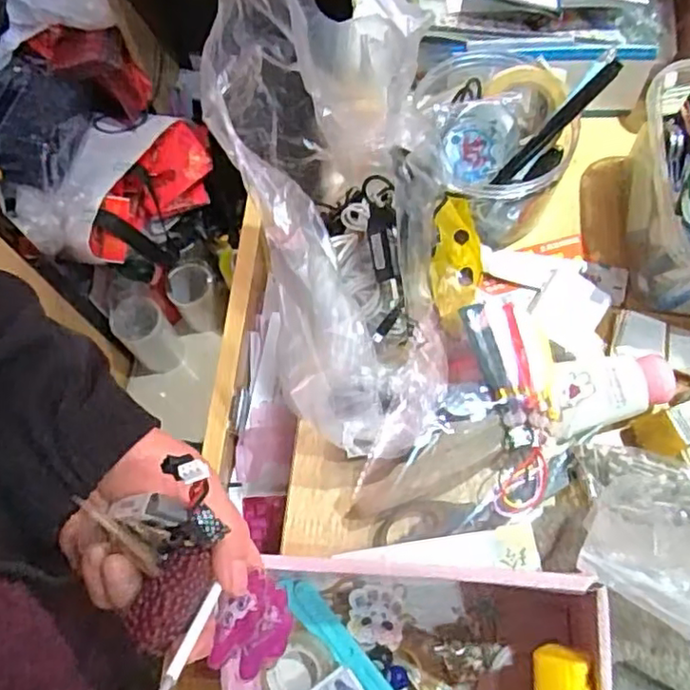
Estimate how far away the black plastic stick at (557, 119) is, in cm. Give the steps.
Edge pixels: (618, 59), (496, 185)
True span ~ 11.5 cm
Span in pixels = sqrt((618 - 496)**2 + (185 - 59)**2) = 175 px
Focal length ~ 650 px
Distance = focal length * true span / span in pixels = 650 * 11.5 / 175 = 42.7 cm
